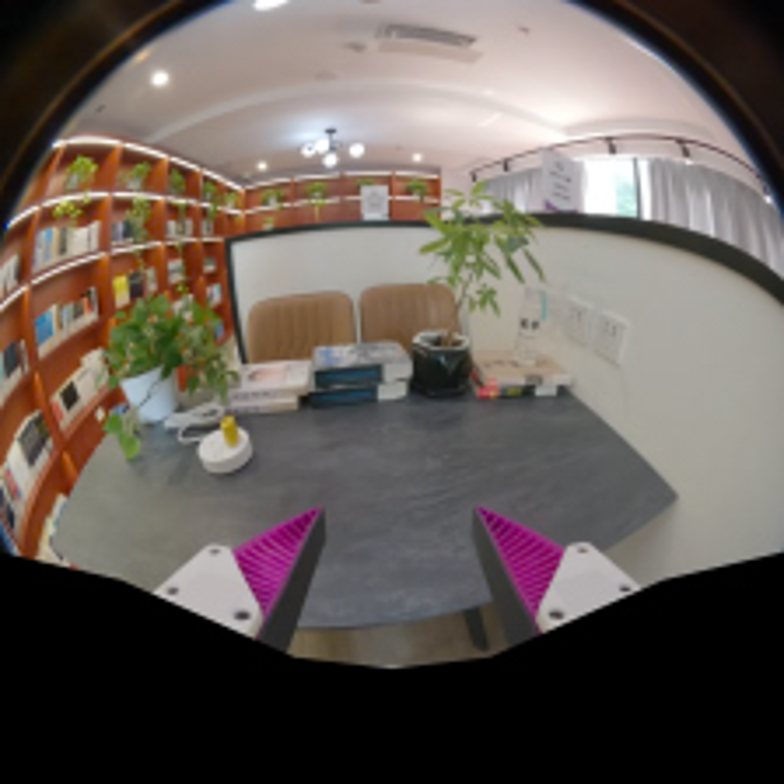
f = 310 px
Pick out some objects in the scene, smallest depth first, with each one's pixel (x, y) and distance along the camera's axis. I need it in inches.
1. white round device: [215, 453], 17.5 in
2. yellow cylindrical object: [229, 428], 17.8 in
3. green potted plant: [152, 341], 18.9 in
4. white plant pot: [152, 397], 21.5 in
5. book: [365, 362], 24.9 in
6. black plant pot: [435, 369], 25.1 in
7. book: [393, 390], 25.8 in
8. book: [502, 369], 26.8 in
9. brown leather chair: [278, 327], 41.9 in
10. brown leather chair: [400, 313], 48.0 in
11. green potted plant: [316, 194], 152.8 in
12. green potted plant: [414, 187], 161.1 in

